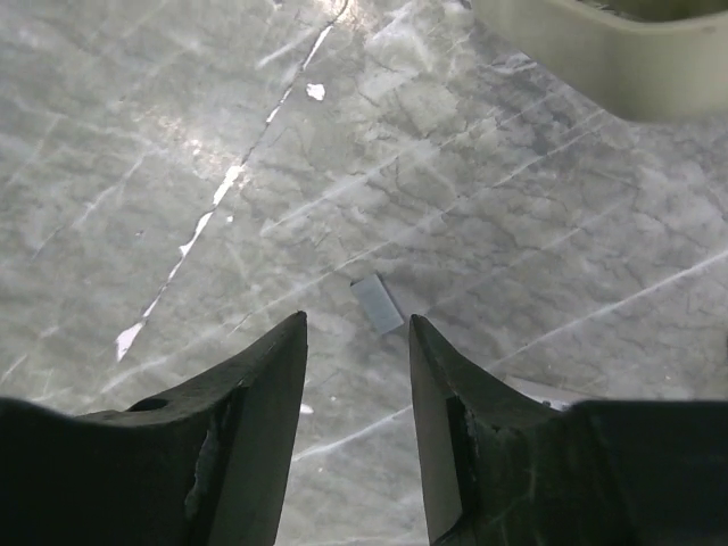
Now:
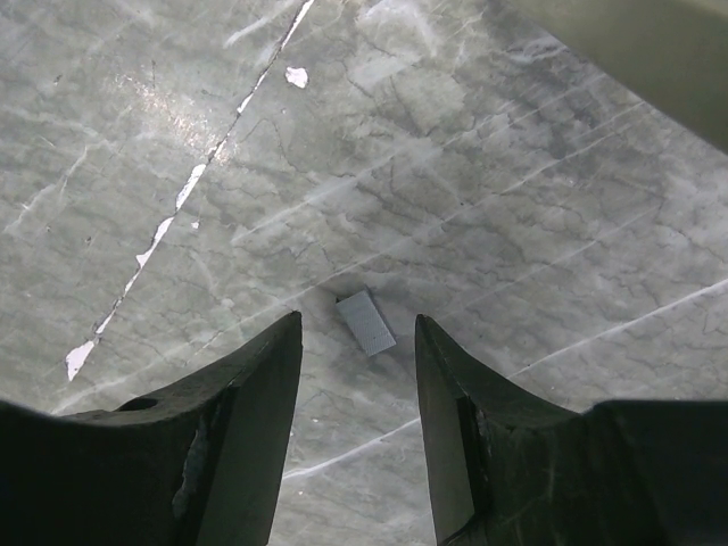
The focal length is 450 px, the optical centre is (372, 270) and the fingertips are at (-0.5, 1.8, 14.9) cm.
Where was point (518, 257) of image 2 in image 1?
[510, 243]
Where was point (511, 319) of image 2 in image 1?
[507, 301]
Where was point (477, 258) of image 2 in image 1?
[474, 245]
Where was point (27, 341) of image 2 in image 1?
[85, 324]
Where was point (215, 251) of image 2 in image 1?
[246, 242]
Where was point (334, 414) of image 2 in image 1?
[350, 392]
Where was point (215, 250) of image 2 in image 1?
[246, 241]
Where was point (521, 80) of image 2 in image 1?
[505, 88]
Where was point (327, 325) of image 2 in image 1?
[343, 307]
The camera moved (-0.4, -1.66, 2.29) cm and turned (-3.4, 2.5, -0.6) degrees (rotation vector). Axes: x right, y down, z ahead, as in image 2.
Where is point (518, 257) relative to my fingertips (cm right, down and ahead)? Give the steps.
Same point in image 1: (510, 243)
Lens distortion: small
Corrected for the turn = (510, 243) rotated by (3.4, -2.5, 0.6) degrees = (490, 218)
Disparity in y = 218 - 257 = -39 px
Pixels from centre = 218 - 270 = -52 px
Depth = (focal length * move down - pixels from centre * move ahead) / disparity = (450 * (-1.66) - (-52) * 2.29) / (-39) = (-747 - (-119.08)) / (-39) = -627.92 / (-39) = 16.1 cm
Right of the camera = (x - centre x) * depth / focal length = (518 - 372) * 16.1 / 450 = 5.2 cm
Down from the camera = (y - centre y) * depth / focal length = (257 - 270) * 16.1 / 450 = -0.5 cm
From the fingertips = (right, down, depth) - fingertips = (5.2, -0.5, 16.1) - (-0.5, 1.8, 14.9) = (5.7, -2.3, 1.2) cm
Between the fingers? no
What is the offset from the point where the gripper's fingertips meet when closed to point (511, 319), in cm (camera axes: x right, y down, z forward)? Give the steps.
Same point in image 1: (507, 301)
Lens distortion: small
Corrected for the turn = (507, 301) rotated by (3.4, -2.5, 0.6) degrees = (485, 275)
Disparity in y = 275 - 319 = -44 px
Pixels from centre = 275 - 270 = 5 px
Depth = (focal length * move down - pixels from centre * move ahead) / disparity = (450 * (-1.66) - 5 * 2.29) / (-44) = (-747 - 11.45) / (-44) = -758.45 / (-44) = 17.2 cm
Right of the camera = (x - centre x) * depth / focal length = (511 - 372) * 17.2 / 450 = 5.3 cm
Down from the camera = (y - centre y) * depth / focal length = (319 - 270) * 17.2 / 450 = 1.9 cm
From the fingertips = (right, down, depth) - fingertips = (5.3, 1.9, 17.2) - (-0.5, 1.8, 14.9) = (5.8, 0.1, 2.3) cm
Between the fingers? no
